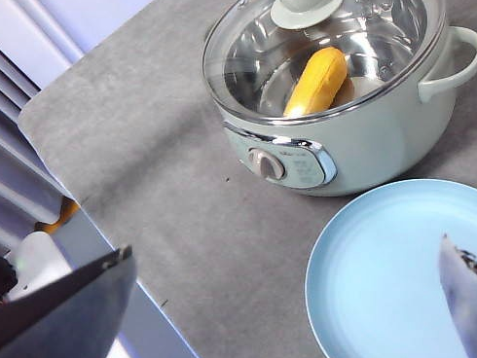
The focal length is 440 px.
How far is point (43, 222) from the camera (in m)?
1.632
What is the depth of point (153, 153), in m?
0.613
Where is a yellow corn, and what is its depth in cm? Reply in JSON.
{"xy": [316, 82], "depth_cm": 46.5}
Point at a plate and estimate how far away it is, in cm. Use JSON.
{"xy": [429, 291], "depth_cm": 38.2}
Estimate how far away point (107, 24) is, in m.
1.436
